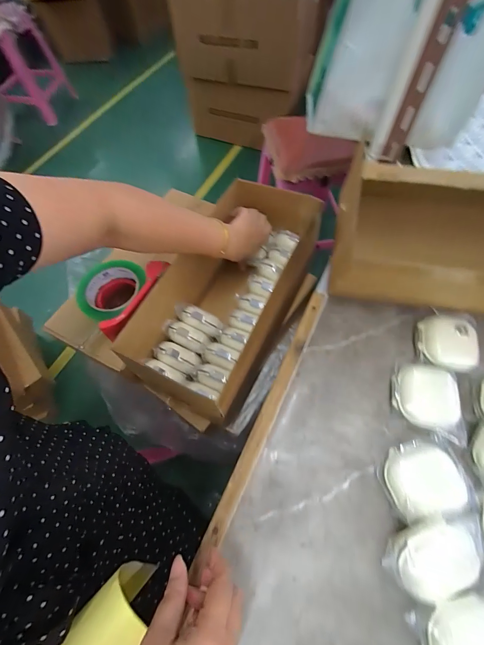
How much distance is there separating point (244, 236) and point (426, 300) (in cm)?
29.1

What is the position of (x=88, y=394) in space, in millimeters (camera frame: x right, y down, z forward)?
(-492, 233, 958)

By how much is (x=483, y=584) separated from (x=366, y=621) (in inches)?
4.63

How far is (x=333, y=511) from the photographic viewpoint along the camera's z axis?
33.8cm

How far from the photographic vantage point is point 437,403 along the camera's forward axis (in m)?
0.36

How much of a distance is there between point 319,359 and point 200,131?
2041mm

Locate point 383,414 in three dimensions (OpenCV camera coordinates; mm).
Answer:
(180, 118, 381)

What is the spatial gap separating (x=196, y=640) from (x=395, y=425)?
0.29 metres

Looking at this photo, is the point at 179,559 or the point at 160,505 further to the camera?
the point at 160,505

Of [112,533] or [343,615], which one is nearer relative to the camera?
[343,615]

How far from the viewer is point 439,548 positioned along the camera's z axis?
283mm

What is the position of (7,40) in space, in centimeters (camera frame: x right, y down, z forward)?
(-129.9, -156.3, 165.3)

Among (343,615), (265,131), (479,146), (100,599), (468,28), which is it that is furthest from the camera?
(265,131)

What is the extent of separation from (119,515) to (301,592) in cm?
24.0

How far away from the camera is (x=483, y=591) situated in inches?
11.12

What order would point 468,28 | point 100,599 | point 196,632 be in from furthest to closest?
1. point 468,28
2. point 100,599
3. point 196,632

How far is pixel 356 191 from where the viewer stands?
0.37 metres

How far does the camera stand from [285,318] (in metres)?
0.58

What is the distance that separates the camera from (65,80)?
1928mm

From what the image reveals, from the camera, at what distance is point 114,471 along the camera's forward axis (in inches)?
16.39

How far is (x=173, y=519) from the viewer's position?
442mm

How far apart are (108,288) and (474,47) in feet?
1.94

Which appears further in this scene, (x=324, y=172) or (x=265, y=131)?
(x=265, y=131)
